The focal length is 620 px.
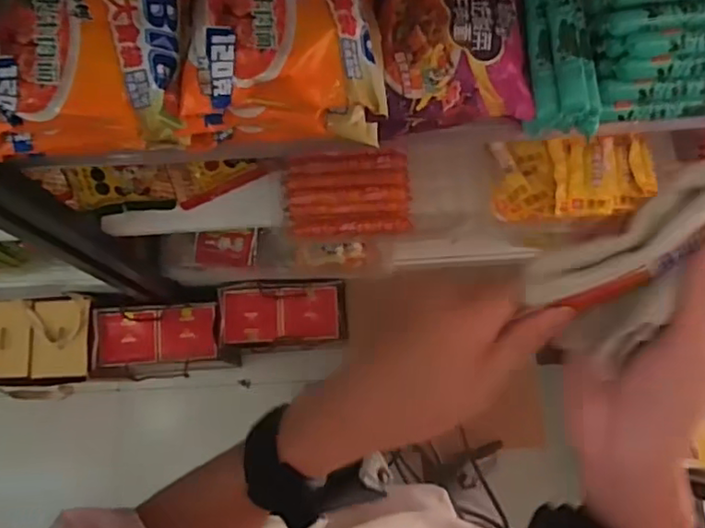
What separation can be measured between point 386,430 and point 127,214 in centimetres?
64.2

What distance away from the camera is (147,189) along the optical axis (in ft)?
2.808

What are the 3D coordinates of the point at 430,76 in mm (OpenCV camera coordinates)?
(68, -164, 532)

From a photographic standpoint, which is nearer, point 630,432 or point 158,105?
point 630,432

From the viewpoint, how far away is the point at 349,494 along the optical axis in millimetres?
387

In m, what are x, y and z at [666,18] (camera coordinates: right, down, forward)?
(0.273, -0.213, 0.537)

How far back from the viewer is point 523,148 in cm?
85.8

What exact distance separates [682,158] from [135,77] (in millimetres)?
718

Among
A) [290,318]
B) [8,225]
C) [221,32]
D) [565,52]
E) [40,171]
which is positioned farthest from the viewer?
[290,318]

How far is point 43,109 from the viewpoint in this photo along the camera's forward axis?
1.557 ft

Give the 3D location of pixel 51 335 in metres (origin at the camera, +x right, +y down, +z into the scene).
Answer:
(-0.631, 0.150, 1.273)

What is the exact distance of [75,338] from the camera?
128.5 cm

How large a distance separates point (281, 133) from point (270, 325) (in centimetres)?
83.5

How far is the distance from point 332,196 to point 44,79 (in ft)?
1.343

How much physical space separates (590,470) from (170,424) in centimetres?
147.9

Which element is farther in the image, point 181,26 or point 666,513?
point 181,26

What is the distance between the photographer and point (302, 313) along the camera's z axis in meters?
1.321

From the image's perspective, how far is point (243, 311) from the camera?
1333 mm

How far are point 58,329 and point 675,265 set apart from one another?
1242mm

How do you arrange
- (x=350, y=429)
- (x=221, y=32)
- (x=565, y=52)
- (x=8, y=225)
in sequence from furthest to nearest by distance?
(x=8, y=225)
(x=565, y=52)
(x=221, y=32)
(x=350, y=429)

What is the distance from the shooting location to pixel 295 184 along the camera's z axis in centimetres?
82.1

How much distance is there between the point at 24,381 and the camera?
130.7cm

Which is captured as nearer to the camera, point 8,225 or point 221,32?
point 221,32
